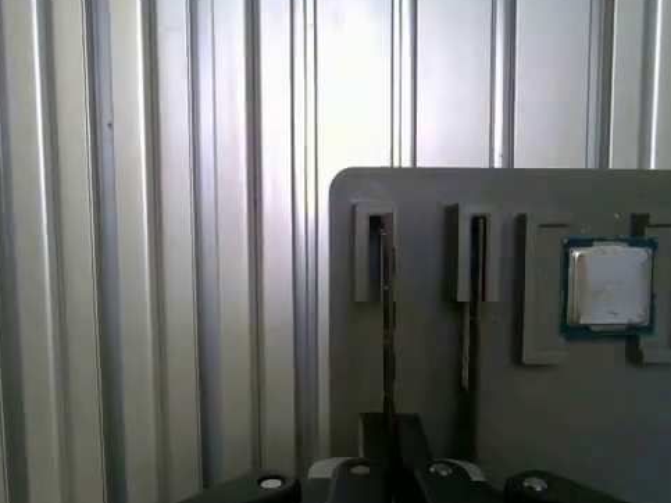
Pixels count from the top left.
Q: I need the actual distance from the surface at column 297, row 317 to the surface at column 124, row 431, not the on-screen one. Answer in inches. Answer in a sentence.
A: Between the surface at column 297, row 317 and the surface at column 124, row 431, the distance is 3.3 inches.
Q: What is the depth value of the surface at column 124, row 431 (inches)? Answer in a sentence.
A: From where the picture was taken, the surface at column 124, row 431 is about 8.7 inches away.
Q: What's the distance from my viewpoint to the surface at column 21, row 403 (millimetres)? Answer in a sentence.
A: From where the picture was taken, the surface at column 21, row 403 is about 219 millimetres away.
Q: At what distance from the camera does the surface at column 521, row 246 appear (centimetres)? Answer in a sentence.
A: Relative to the camera, the surface at column 521, row 246 sits at a depth of 20.6 centimetres.
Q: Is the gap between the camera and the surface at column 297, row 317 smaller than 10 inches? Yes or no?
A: Yes
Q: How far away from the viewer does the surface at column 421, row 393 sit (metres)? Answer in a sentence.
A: In this image, the depth of the surface at column 421, row 393 is roughly 0.210 metres.
